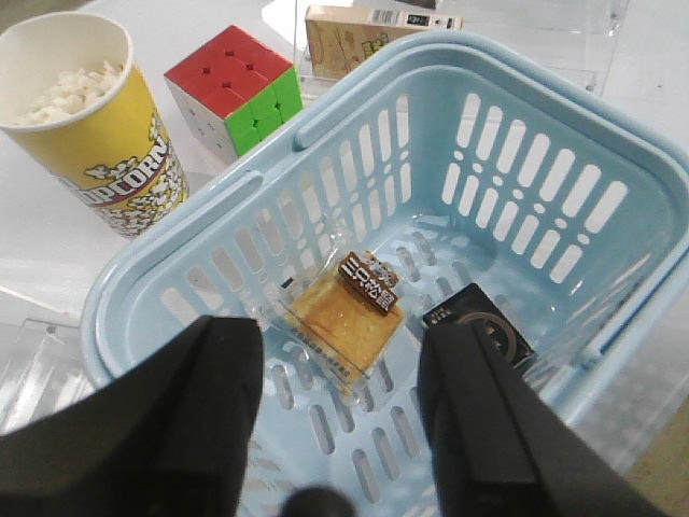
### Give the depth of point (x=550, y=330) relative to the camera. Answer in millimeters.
Approximately 432mm.

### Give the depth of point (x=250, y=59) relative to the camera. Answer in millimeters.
Approximately 498mm.

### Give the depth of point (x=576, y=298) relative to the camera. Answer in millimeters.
Approximately 408mm.

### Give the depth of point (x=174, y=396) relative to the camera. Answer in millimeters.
Approximately 88mm.

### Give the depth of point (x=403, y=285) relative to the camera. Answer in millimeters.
Approximately 468mm.

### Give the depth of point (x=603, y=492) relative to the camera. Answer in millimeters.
Approximately 68mm.

